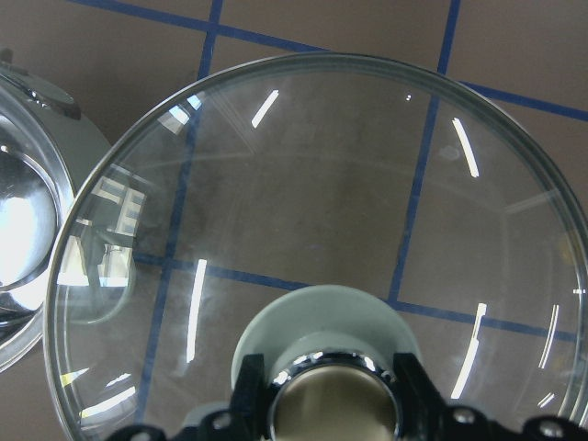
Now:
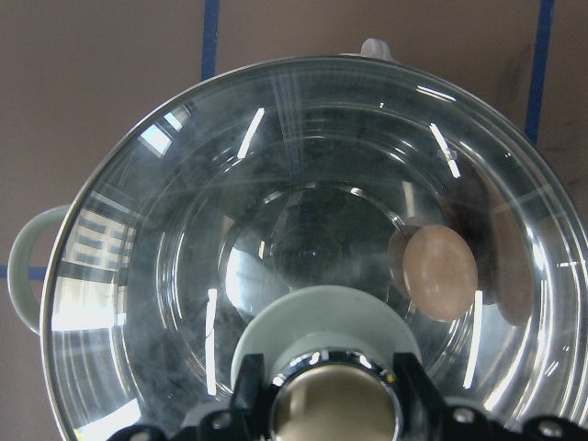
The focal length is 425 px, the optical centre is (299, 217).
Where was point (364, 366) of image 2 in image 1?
moved
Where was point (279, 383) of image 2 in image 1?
moved
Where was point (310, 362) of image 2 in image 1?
moved
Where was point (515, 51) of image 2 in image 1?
[181, 74]
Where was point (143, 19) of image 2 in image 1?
out of view
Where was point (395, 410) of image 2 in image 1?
moved
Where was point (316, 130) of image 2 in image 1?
out of view
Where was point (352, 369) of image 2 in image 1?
moved
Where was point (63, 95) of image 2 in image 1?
out of view
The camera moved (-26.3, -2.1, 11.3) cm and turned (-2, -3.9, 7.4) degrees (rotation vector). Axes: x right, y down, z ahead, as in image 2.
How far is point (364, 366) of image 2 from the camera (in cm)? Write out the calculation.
Match in image 1: it moved, so can't triangulate
Depth ≈ 13.1 cm
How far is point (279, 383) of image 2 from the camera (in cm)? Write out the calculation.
Match in image 1: it moved, so can't triangulate
Depth ≈ 13.2 cm
